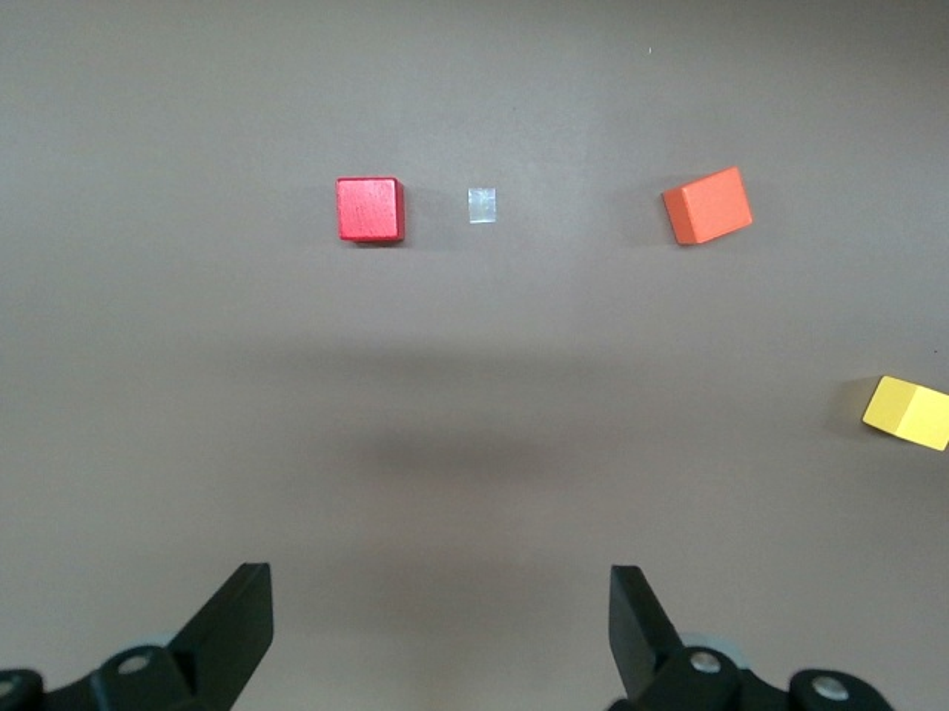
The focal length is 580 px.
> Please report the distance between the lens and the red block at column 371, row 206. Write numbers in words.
forty-seven centimetres
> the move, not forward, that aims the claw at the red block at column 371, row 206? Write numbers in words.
eight centimetres to the left / sixteen centimetres up
